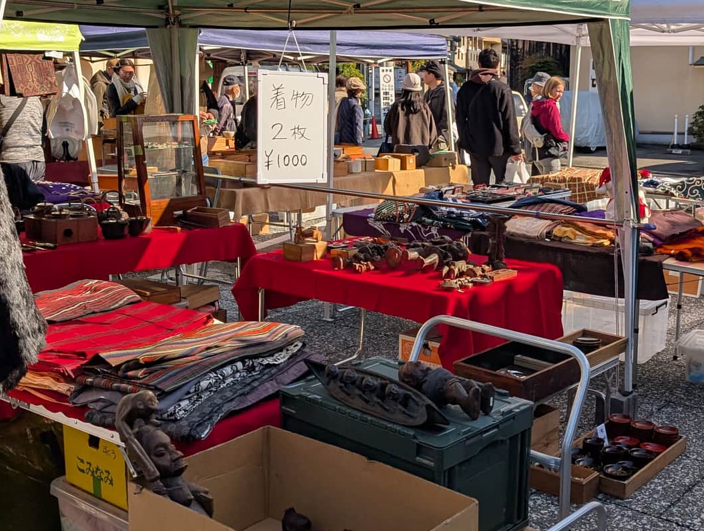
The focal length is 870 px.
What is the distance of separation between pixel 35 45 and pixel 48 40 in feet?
0.73

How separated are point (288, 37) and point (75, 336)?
8934 mm

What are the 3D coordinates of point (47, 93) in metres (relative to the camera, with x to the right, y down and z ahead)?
(-2.84, -1.63, 8.47)

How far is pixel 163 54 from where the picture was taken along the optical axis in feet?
20.6

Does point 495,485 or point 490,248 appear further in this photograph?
point 490,248

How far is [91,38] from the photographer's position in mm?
11352

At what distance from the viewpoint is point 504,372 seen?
381 cm

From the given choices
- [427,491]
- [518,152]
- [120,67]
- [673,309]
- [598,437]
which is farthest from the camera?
[120,67]

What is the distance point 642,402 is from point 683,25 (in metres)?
3.82

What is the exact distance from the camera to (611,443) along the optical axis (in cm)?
421

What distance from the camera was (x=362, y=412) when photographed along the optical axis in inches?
95.4

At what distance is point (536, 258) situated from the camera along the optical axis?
213 inches

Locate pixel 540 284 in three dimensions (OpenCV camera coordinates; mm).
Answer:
(1035, 103, 4687)

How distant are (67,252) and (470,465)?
3.00 m

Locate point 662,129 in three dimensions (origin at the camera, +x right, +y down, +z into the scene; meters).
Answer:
(8.97, -3.90, 24.06)

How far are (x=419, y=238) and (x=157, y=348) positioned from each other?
2619 mm

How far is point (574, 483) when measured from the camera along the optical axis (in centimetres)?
375

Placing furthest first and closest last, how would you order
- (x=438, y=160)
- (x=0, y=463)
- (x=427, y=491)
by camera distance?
(x=438, y=160)
(x=0, y=463)
(x=427, y=491)

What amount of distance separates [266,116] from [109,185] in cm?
326

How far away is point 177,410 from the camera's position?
2857 millimetres

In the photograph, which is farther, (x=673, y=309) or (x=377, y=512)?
(x=673, y=309)

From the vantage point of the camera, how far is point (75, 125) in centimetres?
980
